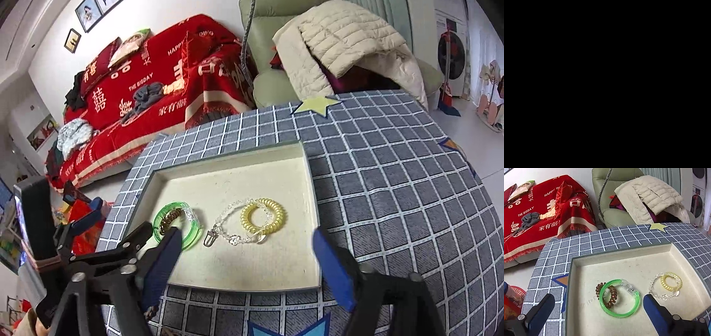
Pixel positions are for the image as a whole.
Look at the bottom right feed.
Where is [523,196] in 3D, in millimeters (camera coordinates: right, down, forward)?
(-1192, -885, 1048)

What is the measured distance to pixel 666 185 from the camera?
25.43 inches

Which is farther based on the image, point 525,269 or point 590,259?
point 525,269

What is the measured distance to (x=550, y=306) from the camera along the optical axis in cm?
8.4

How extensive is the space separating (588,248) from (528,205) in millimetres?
1488

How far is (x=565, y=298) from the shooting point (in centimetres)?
20.3

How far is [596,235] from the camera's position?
398 mm

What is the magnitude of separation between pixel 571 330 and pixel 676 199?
3.065 ft

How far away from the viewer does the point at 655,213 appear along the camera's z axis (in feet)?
1.946

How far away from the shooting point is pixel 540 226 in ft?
2.894

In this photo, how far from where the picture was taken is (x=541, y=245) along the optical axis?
89.1cm

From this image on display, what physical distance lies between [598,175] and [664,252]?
44.59 inches

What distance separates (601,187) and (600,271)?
3.522ft

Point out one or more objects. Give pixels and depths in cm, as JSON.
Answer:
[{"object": "cream quilted jacket", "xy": [652, 194], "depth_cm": 57.6}, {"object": "red throw", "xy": [532, 214], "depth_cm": 104.3}, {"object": "green armchair", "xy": [614, 181], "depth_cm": 106.3}]

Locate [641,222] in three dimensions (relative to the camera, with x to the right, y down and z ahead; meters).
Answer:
(0.213, -0.188, 0.619)

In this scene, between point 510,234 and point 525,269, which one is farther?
point 510,234

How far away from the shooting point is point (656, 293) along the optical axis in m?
0.193

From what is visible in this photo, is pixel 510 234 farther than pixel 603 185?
Yes
